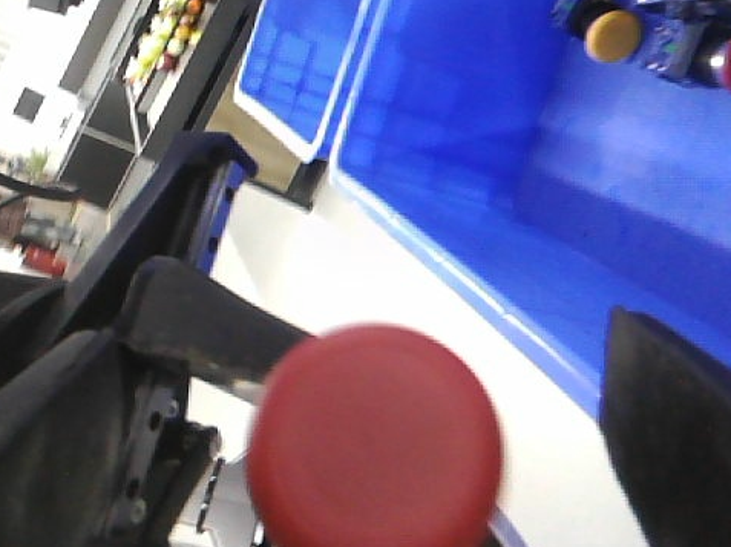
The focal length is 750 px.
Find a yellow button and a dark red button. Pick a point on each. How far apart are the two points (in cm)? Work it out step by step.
Yellow button: pixel (615, 34), depth ≈ 53.0 cm
Dark red button: pixel (376, 448), depth ≈ 10.5 cm
Difference in the image plane ≈ 22.7 cm
Depth difference = 53.0 − 10.5 = 42.5 cm
Straight-line distance = √(difference in the image plane² + depth difference²) = √(22.7² + 42.5²) = 48.2 cm
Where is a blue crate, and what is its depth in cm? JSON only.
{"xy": [570, 187], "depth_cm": 56.2}
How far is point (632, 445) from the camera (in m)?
0.106
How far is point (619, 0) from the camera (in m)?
0.553
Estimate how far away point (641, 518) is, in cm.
10.4
